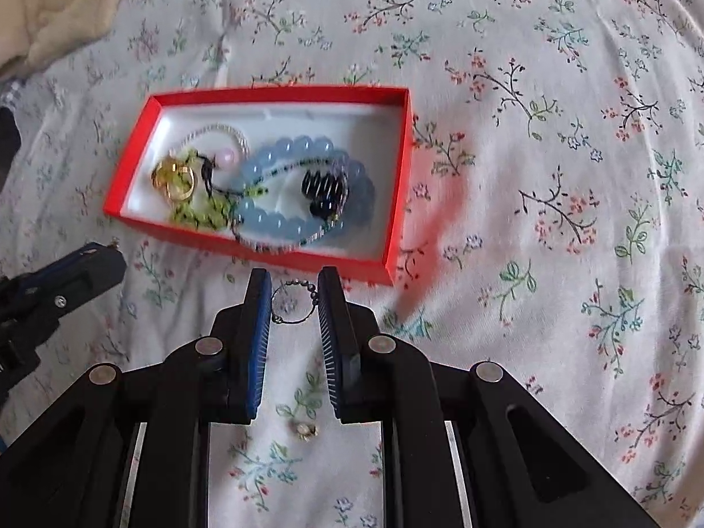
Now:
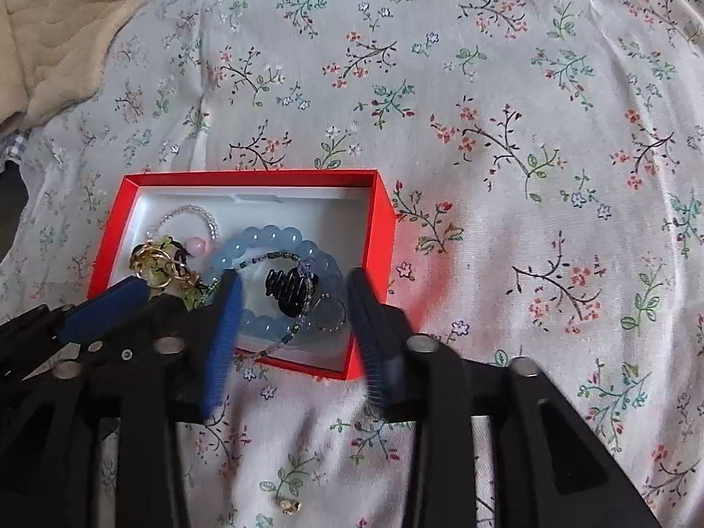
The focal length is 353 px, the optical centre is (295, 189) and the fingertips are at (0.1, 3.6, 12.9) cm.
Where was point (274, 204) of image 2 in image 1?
[306, 120]
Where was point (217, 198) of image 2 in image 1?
[248, 115]
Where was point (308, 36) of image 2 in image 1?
out of view
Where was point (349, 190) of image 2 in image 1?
[379, 107]
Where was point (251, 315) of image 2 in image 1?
[282, 218]
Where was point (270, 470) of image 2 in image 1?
[287, 391]
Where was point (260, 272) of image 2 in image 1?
[292, 178]
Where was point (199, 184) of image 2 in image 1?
[229, 101]
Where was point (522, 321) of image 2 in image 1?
[529, 238]
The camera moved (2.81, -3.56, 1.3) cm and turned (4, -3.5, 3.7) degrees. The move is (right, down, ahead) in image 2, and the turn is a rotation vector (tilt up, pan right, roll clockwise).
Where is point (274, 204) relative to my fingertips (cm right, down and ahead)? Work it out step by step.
Same point in image 1: (306, 120)
Lens distortion: small
Corrected for the turn = (306, 120) rotated by (-4, 3.5, -3.7) degrees = (324, 144)
Parallax in y = 144 − 204 = -60 px
Pixels from centre = 144 − 189 = -45 px
Depth = (focal length × move down − pixels from centre × move ahead) / parallax = (353 × (-3.56) − (-45) × 1.3) / (-60) = (-1256.68 − (-58.5)) / (-60) = -1198.18 / (-60) = 20.0 cm
Right of the camera = (x − centre x) × depth / focal length = (274 − 295) × 20.0 / 353 = -1.2 cm
Down from the camera = (y − centre y) × depth / focal length = (204 − 189) × 20.0 / 353 = 0.8 cm
From the fingertips = (right, down, depth) − fingertips = (-1.2, 0.8, 20.0) − (0.1, 3.6, 12.9) = (-1.3, -2.8, 7.1) cm
Between the fingers? no
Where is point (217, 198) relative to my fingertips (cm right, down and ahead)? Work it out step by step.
Same point in image 1: (248, 115)
Lens distortion: small
Corrected for the turn = (248, 115) rotated by (-4, 3.5, -3.7) degrees = (266, 143)
Parallax in y = 143 − 198 = -55 px
Pixels from centre = 143 − 189 = -46 px
Depth = (focal length × move down − pixels from centre × move ahead) / parallax = (353 × (-3.56) − (-46) × 1.3) / (-55) = (-1256.68 − (-59.8)) / (-55) = -1196.88 / (-55) = 21.8 cm
Right of the camera = (x − centre x) × depth / focal length = (217 − 295) × 21.8 / 353 = -4.8 cm
Down from the camera = (y − centre y) × depth / focal length = (198 − 189) × 21.8 / 353 = 0.6 cm
From the fingertips = (right, down, depth) − fingertips = (-4.8, 0.6, 21.8) − (0.1, 3.6, 12.9) = (-4.9, -3.0, 8.9) cm
Between the fingers? no
